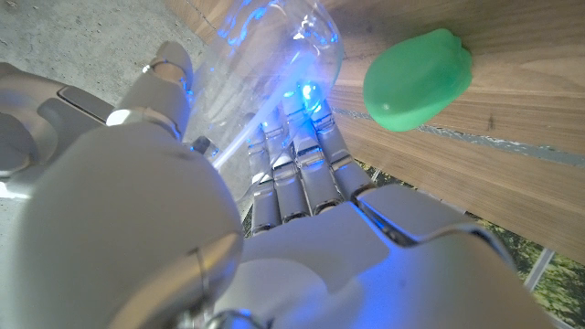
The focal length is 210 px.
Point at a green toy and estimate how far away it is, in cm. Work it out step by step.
Location: (418, 79)
Opposite edges: (392, 46), (440, 111)
Apparent size = sqrt((440 - 392)^2 + (111 - 46)^2) = 81 px
Real size: about 6.3 cm
Depth = focal length * real size / apparent size = 210 * 6.3 / 81 = 16.3 cm
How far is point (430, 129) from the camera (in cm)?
27.0
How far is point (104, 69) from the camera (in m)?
0.617
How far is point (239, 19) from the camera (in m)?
0.133
